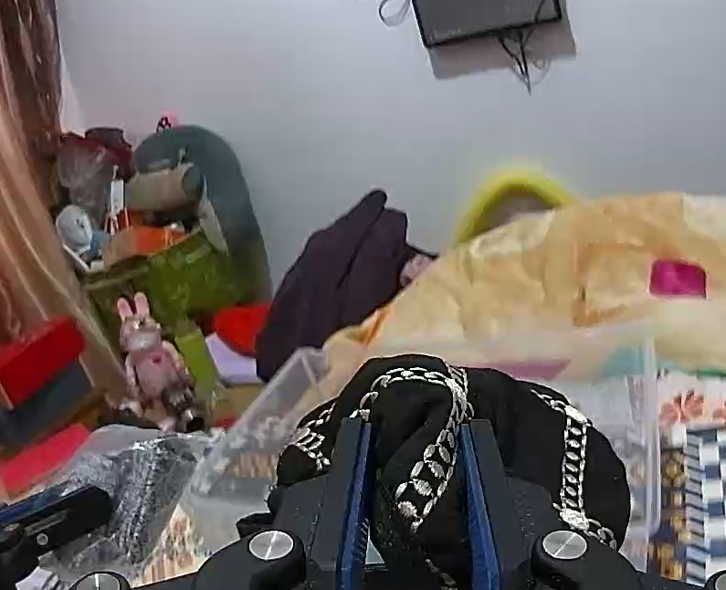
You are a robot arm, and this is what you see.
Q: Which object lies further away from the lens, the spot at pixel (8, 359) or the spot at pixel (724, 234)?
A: spot at pixel (8, 359)
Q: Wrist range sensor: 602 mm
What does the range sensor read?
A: 602 mm
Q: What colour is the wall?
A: The wall is a pale greyish white.
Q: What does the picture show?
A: A gripper holds a black cloth with white patterned trim over a clear plastic bin in a cluttered room.
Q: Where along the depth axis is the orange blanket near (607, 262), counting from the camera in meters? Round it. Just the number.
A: 0.8
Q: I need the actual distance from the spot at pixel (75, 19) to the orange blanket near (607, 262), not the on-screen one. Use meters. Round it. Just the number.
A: 2.3
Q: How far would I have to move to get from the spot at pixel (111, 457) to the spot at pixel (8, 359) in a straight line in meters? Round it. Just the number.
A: 1.1
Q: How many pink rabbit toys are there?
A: Just one.
